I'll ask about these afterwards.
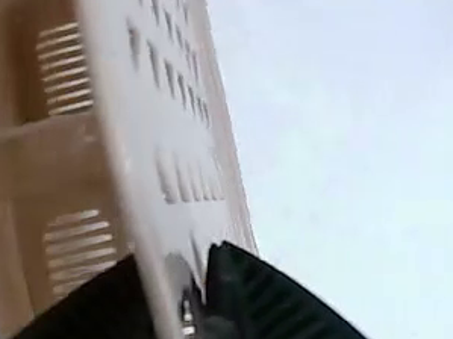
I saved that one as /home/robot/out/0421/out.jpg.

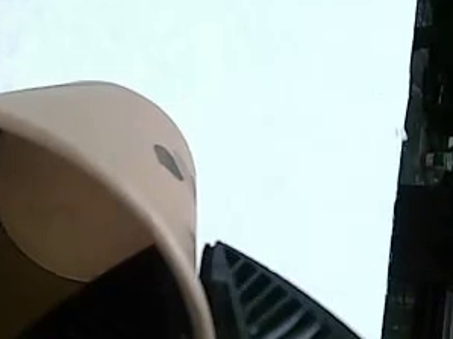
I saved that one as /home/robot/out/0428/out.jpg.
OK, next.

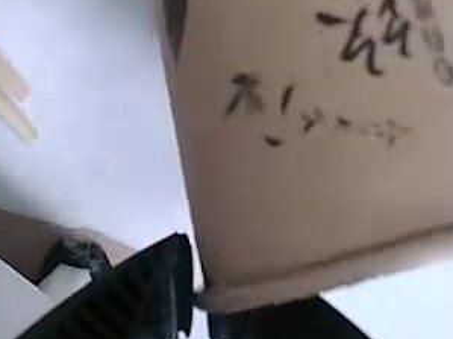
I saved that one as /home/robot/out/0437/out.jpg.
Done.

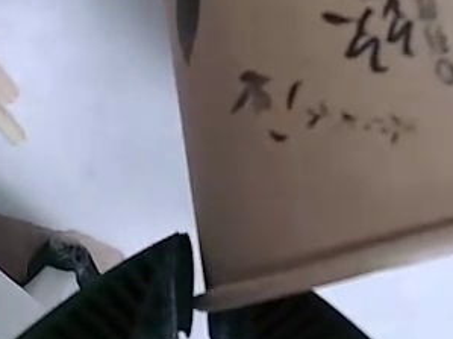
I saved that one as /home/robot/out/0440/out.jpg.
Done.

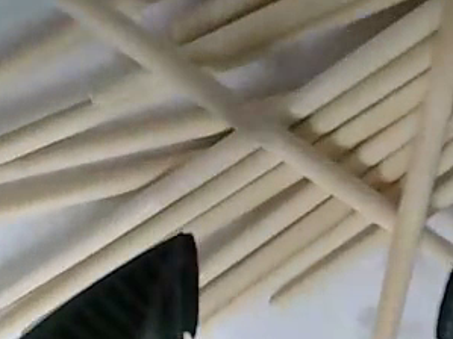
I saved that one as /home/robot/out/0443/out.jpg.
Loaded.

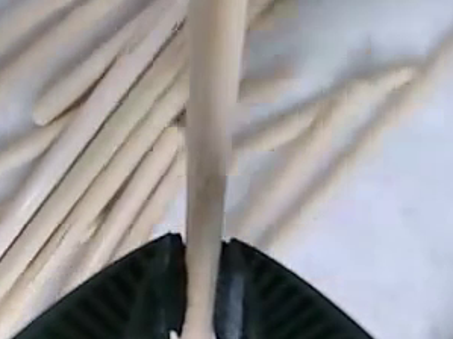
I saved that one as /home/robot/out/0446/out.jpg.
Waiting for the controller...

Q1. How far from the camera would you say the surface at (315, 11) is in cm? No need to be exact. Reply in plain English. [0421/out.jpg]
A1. I'd say 34 cm.

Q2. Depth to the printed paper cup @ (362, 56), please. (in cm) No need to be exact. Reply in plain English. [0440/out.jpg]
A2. Around 10 cm.

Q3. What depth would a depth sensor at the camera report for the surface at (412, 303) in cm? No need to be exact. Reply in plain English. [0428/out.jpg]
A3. The depth is 160 cm.

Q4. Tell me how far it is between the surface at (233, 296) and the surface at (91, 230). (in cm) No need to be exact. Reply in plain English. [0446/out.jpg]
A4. Around 5 cm.

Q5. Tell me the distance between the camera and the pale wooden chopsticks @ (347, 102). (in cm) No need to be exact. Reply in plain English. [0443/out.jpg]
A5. Estimated at 14 cm.

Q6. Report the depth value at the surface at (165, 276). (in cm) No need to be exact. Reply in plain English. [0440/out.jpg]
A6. Maybe 12 cm.

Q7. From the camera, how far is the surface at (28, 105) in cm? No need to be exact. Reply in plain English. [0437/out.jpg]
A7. 19 cm.

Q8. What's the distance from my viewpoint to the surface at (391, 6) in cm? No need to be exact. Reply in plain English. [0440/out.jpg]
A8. About 10 cm.

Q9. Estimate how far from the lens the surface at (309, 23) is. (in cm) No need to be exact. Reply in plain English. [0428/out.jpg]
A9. Depth: 34 cm.

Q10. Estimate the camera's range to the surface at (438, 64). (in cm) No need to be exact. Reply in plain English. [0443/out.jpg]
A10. The surface at (438, 64) sits about 14 cm away.

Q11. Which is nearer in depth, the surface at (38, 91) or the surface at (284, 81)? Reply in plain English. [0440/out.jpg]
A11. The surface at (284, 81) is in front.

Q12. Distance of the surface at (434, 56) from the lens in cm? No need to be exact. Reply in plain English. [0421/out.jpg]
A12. I'd estimate 39 cm.

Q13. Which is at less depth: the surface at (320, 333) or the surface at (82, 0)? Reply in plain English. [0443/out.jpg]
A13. It's the surface at (82, 0).

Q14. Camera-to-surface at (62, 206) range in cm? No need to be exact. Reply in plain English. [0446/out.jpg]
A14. About 16 cm from the camera.

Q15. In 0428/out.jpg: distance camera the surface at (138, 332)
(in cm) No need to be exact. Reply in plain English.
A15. That's 11 cm.

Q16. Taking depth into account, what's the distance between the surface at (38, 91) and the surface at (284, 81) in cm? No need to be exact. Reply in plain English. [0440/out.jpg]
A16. That's roughly 11 cm.

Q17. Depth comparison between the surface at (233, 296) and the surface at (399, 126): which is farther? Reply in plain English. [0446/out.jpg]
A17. Farther: the surface at (399, 126)

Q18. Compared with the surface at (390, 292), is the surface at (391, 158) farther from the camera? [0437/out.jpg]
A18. No

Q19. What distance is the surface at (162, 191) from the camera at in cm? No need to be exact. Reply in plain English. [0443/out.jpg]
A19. The camera is 16 cm from the surface at (162, 191).

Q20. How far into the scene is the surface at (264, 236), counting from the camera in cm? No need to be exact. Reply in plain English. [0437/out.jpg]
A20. It's 10 cm away.

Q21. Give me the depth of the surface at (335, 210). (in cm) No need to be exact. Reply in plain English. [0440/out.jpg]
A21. The depth is 9 cm.

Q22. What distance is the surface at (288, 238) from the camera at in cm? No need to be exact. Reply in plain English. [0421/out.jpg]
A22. I'd estimate 30 cm.

